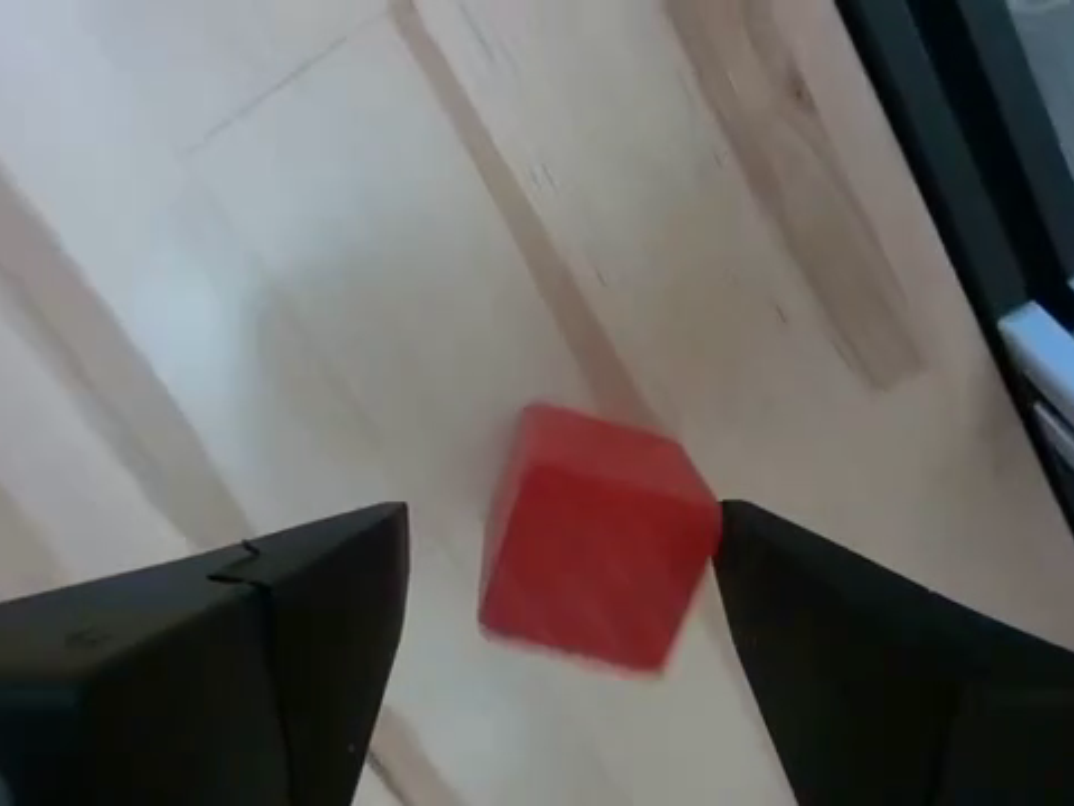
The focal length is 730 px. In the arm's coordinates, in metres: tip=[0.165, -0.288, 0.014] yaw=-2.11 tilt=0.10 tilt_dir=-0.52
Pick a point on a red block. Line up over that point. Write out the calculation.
Red block: at (596, 538)
Spot straight below the gripper: (564, 536)
Error right in the image ≈ 0.003 m
Error up in the image ≈ 0.004 m
Image right, in the arm's axes = (cos(yaw), sin(yaw)) = (cos(-2.11), sin(-2.11)) = (-0.513, -0.858)
Image up, in the arm's axes = (-sin(yaw), cos(yaw)) = (0.858, -0.513)
Move = error right × image right + error up × image up = 0.003 × (-0.513, -0.858) + 0.004 × (0.858, -0.513) = (0.002, -0.005) m
Target = tip + move = (0.165, -0.288) + (0.002, -0.005) = (0.167, -0.293) m
Length of the move = √(0.002² + (-0.005)²) = 0.005 m
Lined up before moving (within 0.02 m)? 0.005 < 0.02, so yes
